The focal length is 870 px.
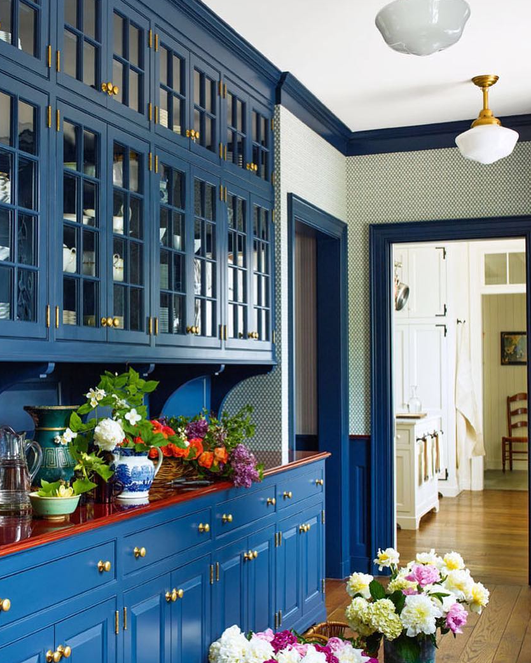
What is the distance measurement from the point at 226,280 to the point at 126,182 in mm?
975

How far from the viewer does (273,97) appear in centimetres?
484

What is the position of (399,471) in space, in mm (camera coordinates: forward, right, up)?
(7382, 1129, -1189)

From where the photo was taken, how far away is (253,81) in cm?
453

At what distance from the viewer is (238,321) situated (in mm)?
4237

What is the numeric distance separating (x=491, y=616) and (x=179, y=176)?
9.80 feet

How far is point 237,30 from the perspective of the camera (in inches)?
164

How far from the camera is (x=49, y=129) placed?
2.77 m

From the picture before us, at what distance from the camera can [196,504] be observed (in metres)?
3.23

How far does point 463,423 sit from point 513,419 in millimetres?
2150

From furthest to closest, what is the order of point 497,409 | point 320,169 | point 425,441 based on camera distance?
point 497,409 > point 425,441 > point 320,169

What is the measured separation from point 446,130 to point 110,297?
3.53 m

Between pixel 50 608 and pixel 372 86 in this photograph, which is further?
pixel 372 86

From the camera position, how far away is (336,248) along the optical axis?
19.6 feet

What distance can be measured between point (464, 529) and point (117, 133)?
5276mm

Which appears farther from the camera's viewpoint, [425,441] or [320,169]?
[425,441]

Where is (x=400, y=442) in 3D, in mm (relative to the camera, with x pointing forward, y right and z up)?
(7341, 1133, -936)

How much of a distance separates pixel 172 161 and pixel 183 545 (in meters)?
1.55

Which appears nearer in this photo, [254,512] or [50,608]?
[50,608]

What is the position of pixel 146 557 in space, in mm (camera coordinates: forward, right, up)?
(2868, -394, -749)

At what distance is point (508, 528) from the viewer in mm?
7387

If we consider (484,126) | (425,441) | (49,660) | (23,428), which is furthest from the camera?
(425,441)

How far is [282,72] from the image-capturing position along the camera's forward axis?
15.6 feet
